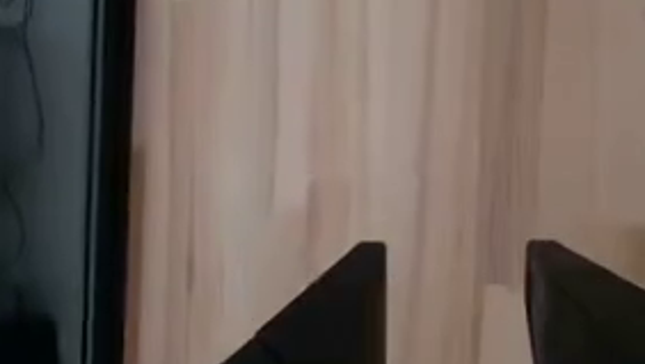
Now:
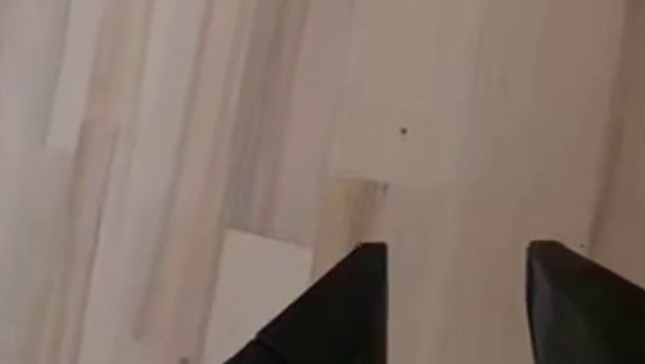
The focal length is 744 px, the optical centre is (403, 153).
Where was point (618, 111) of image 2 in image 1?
out of view
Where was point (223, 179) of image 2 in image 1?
[473, 232]
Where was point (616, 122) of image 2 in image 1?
out of view
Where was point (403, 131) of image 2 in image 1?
out of view
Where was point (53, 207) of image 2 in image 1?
[292, 264]
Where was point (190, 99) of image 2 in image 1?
[425, 151]
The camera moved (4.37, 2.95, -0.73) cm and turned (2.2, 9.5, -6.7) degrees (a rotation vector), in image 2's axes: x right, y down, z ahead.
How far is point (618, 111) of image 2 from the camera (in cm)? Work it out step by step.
Same point in image 1: out of view, so can't triangulate
Depth by eye ≈ 20.5 cm
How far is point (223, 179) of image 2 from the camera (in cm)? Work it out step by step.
Same point in image 1: (473, 232)
Lens distortion: small
With the camera's turn undone = (473, 232) rotated by (-2.2, -9.5, 6.7) degrees = (338, 261)
Disparity in x = 338 − 223 = 115 px
Pixels from centre = 338 − 403 = -65 px
Depth = (focal length × move right − pixels from centre × move ahead) / disparity = (744 × 4.37 − (-65) × (-0.73)) / 115 = (3251.28 − 47.45) / 115 = 3203.83 / 115 = 27.9 cm
